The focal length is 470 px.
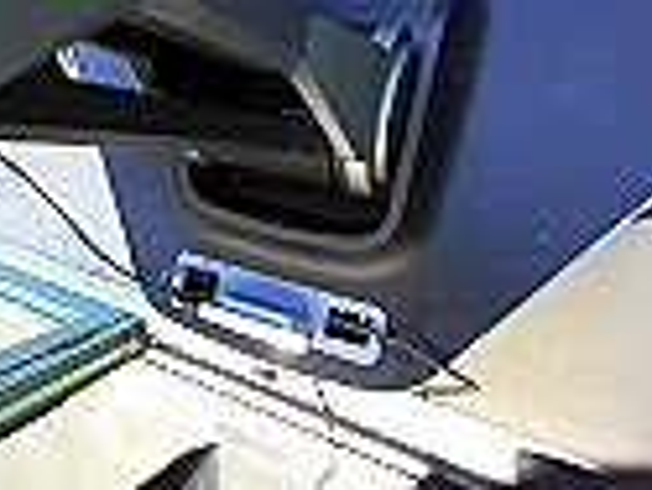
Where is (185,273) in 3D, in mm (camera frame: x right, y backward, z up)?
(-145, -477, -30)

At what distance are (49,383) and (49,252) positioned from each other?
0.36m

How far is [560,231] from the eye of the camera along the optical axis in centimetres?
36.1

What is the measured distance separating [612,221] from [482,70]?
0.15 m

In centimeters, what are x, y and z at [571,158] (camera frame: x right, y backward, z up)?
(17.9, -35.4, 6.3)

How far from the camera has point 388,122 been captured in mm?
318

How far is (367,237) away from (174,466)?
11.35 inches

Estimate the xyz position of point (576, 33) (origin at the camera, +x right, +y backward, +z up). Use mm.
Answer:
(178, -345, 151)

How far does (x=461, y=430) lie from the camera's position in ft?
2.36

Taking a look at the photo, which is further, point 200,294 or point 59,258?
point 59,258

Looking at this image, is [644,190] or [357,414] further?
[357,414]

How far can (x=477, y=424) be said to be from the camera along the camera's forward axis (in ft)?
2.32

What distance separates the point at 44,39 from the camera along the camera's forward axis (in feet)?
0.36

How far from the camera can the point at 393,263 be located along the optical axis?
0.40m

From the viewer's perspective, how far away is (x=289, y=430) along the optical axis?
0.82 meters

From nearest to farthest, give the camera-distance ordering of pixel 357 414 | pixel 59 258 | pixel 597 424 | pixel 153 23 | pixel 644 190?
1. pixel 153 23
2. pixel 644 190
3. pixel 597 424
4. pixel 357 414
5. pixel 59 258

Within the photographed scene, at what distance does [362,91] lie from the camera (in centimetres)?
29.3

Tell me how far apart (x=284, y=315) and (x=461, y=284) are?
0.15m

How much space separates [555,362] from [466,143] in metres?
0.41

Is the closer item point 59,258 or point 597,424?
point 597,424

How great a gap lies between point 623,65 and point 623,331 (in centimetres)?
38.8

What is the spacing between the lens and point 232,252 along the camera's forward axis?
1.498ft

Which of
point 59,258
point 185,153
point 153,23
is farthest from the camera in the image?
point 59,258
